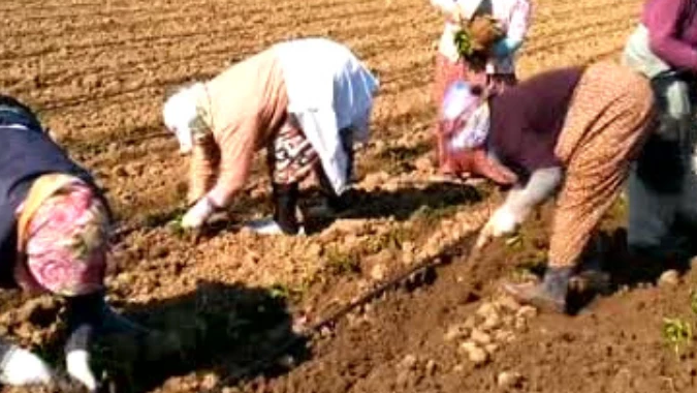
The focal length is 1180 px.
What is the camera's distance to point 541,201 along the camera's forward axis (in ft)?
13.9

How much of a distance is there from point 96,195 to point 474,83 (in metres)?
2.68

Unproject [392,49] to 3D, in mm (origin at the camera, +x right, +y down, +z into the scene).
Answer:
(424, -1410, 11336)

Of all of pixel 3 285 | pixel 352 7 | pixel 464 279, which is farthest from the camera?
pixel 352 7

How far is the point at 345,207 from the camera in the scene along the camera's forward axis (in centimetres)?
578

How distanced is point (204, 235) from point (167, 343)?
125cm

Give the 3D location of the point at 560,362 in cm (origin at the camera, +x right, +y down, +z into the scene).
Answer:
(74, 58, 415)

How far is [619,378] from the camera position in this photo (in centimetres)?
398

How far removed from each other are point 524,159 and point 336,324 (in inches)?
36.2

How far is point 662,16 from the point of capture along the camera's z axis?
458 centimetres

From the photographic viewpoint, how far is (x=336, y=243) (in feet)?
17.0

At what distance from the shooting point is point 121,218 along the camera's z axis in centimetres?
549

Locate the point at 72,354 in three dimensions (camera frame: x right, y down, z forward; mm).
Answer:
(-802, 458, 3417)

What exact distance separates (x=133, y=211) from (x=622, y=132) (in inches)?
98.2

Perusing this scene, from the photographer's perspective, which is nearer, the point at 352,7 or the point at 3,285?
the point at 3,285

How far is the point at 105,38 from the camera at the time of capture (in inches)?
431

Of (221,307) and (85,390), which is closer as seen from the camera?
(85,390)

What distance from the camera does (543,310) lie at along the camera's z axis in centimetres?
453

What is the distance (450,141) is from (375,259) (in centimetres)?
90

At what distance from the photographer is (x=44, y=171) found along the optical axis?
3.10 metres

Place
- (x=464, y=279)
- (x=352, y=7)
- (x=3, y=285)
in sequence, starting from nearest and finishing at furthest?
(x=3, y=285), (x=464, y=279), (x=352, y=7)

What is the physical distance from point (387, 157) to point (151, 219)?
6.21 feet
